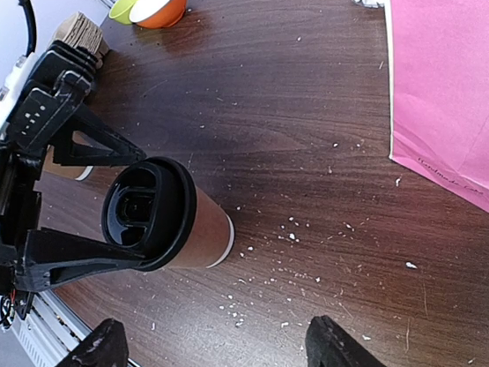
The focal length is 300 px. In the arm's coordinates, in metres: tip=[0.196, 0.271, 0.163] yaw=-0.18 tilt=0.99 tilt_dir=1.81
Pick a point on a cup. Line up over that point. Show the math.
Cup: at (157, 216)
Where the gripper would land: (317, 316)
Offset right in the picture ≈ -0.073 m
Offset up in the picture ≈ 0.070 m
Picture right, in the arm's axes = (cos(yaw), sin(yaw)) = (cos(-0.18), sin(-0.18)) = (0.984, -0.179)
Picture up, in the arm's axes = (-sin(yaw), cos(yaw)) = (0.179, 0.984)
Move = offset right × picture right + offset up × picture up = -0.073 × (0.984, -0.179) + 0.070 × (0.179, 0.984) = (-0.059, 0.082) m
Goal = tip + move = (0.196, 0.271) + (-0.059, 0.082) = (0.137, 0.353) m
Distance to move = √((-0.059)² + 0.082²) = 0.101 m
Lined up already (within 0.02 m)? 0.101 ≥ 0.02, so no
